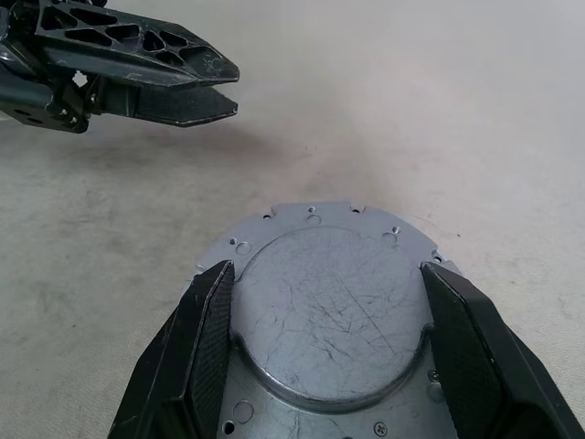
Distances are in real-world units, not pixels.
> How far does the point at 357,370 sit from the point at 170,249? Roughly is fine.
10cm
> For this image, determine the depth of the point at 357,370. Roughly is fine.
9cm
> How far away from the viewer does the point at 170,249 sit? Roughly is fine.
16cm
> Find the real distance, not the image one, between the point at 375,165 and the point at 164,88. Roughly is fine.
12cm
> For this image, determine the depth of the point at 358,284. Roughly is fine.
10cm
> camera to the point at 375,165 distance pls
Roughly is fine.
21cm
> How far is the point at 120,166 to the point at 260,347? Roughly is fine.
15cm
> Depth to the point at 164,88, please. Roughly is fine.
15cm
